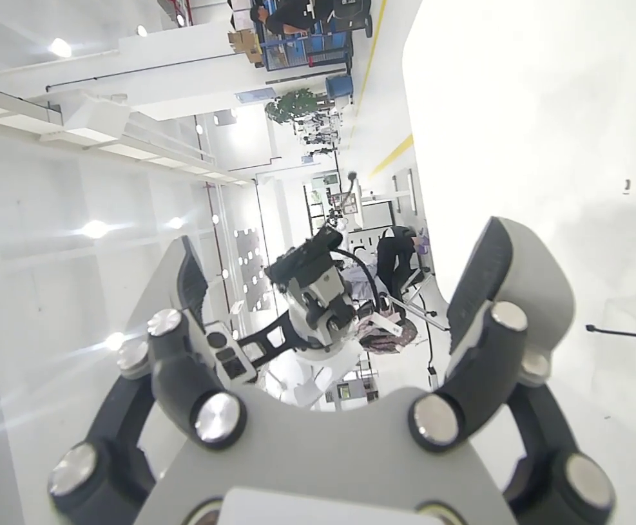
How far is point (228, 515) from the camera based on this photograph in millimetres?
54

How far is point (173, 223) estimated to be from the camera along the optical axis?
6313mm

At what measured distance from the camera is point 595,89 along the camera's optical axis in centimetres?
19.6

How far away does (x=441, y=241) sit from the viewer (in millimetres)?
606

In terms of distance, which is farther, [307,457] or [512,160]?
[512,160]

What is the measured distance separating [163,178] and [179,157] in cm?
65.6

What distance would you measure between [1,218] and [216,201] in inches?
156.80

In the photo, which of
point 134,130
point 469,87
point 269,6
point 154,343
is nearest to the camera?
point 154,343

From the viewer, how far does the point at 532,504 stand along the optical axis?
0.06 m

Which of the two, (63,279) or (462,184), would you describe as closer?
(462,184)

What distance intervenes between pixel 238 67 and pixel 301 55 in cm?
117.0

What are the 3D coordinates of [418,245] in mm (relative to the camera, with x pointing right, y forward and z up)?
(1011, 2832, 197)

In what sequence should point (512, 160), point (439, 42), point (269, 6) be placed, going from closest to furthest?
point (512, 160) < point (439, 42) < point (269, 6)

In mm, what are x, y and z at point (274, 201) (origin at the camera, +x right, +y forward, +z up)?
(-1071, 7179, 1594)

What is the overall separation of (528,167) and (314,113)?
21.003ft

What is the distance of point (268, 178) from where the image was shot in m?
7.09

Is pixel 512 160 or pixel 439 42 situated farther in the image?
pixel 439 42

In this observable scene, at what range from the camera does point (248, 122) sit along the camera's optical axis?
674.7 centimetres

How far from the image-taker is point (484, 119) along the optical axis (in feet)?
1.13

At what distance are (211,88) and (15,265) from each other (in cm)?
378.1

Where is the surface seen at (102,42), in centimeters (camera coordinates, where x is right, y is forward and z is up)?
(-363.6, 446.8, 372.8)

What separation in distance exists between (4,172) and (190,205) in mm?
3155

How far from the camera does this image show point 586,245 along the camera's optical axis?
0.25m
